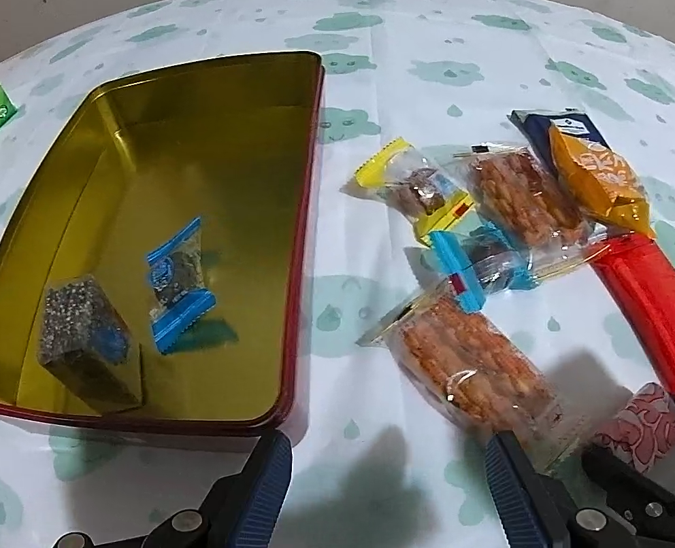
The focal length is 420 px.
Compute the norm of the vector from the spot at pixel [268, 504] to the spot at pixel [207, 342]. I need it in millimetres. 120mm
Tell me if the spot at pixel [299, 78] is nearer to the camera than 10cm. No
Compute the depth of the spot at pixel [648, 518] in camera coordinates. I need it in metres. 0.098m
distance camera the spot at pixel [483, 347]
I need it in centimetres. 17.1cm
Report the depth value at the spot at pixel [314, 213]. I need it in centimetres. 23.3cm
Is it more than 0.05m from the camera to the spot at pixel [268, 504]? Yes
